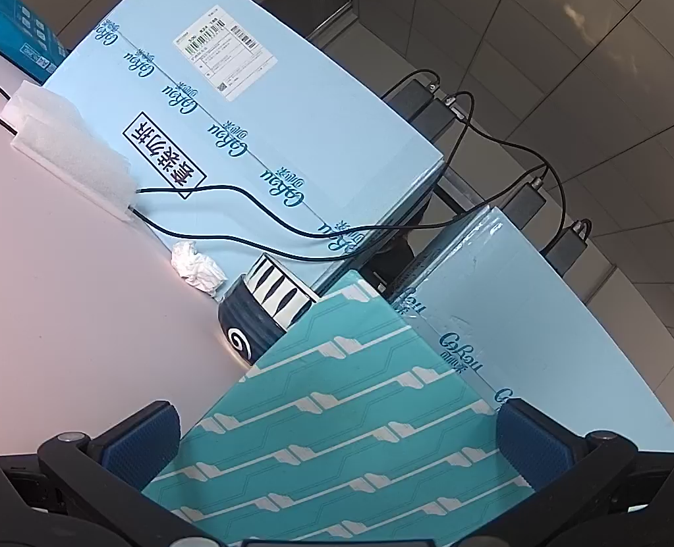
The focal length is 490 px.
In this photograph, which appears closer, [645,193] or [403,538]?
[403,538]

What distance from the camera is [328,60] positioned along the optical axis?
1.703ft

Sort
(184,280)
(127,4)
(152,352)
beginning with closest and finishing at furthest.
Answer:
(152,352) < (184,280) < (127,4)

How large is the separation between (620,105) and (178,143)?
9.023 feet

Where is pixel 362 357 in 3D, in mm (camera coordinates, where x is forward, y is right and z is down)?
(150, 8, 26)

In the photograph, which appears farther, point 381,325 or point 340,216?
point 340,216

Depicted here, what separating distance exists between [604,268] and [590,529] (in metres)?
4.704

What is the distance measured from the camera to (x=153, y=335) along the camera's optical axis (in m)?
0.308

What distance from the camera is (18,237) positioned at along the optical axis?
248 millimetres

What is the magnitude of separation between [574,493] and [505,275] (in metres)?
0.445

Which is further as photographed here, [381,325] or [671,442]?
[671,442]

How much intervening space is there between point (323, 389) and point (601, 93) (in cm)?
301.7

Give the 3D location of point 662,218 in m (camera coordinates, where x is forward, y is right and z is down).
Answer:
(2.873, 2.248, -0.398)

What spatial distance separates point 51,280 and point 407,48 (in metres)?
4.387

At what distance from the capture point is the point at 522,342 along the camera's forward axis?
0.493 meters

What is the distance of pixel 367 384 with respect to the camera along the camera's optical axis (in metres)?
0.150

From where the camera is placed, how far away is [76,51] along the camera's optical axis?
55.9 centimetres

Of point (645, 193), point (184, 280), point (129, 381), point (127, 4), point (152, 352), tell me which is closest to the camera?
point (129, 381)

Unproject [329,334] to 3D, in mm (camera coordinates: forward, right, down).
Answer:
(151, -2, 19)

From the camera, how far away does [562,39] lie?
93.63 inches

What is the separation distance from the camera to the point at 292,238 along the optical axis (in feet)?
1.654

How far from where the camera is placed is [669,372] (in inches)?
154.34

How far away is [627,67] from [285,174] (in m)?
2.459
